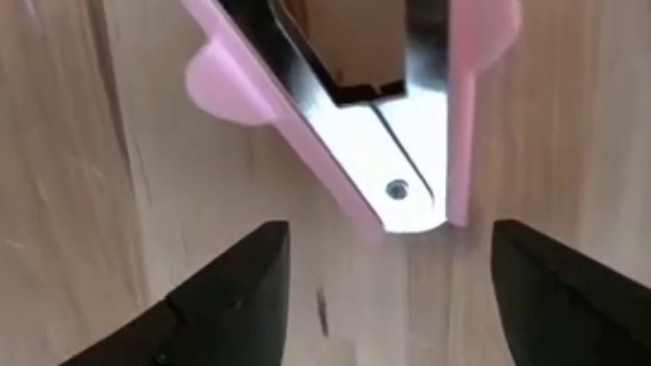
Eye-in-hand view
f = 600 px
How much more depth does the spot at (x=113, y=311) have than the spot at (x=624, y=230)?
3 cm.
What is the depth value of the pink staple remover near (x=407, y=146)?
10 cm.
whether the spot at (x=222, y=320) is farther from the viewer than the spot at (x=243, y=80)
No.
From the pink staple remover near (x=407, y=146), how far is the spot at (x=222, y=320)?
4 cm.
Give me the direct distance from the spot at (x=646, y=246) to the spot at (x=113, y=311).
11 cm.
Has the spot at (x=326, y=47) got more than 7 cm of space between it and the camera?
Yes.
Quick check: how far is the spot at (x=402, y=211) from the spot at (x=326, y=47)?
3 cm.
